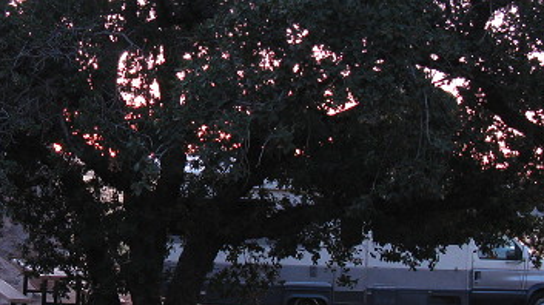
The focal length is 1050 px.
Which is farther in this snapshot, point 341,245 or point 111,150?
point 341,245

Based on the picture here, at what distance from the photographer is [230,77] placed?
8.09m

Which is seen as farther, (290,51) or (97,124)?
(97,124)

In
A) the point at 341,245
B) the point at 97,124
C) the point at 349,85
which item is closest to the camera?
the point at 349,85

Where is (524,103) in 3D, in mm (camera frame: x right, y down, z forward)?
(2142, -413, 9161)

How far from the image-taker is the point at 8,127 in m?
10.0

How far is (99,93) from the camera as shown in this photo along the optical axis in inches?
389

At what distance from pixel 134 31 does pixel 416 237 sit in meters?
3.63

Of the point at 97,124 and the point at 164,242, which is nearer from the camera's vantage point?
the point at 97,124

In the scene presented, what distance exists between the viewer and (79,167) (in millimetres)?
11094

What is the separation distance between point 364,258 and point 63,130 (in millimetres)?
11110

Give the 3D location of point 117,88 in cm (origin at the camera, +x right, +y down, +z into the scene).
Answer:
(-151, -63, 1028)

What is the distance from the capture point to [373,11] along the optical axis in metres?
7.93

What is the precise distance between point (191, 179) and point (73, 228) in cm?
144

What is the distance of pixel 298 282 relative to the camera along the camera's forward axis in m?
20.1

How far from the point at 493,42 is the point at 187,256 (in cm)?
465

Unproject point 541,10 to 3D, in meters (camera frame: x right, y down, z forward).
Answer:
(2.17, -1.15, 8.70)

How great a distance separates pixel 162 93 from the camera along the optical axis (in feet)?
34.4

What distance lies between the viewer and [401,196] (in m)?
9.90

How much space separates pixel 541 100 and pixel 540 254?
125 inches

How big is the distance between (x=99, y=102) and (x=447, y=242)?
4087 millimetres

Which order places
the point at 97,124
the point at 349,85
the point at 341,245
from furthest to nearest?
the point at 341,245 > the point at 97,124 > the point at 349,85

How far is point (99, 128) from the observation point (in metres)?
9.80
